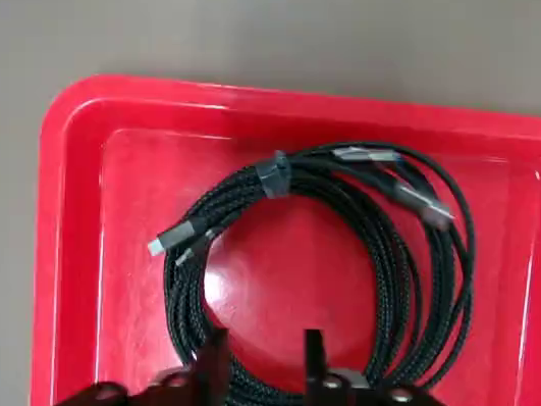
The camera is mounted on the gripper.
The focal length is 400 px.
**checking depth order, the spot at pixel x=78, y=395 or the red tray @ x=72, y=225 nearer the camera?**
the spot at pixel x=78, y=395

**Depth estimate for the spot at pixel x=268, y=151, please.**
0.254 m

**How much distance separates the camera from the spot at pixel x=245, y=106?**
0.226 m

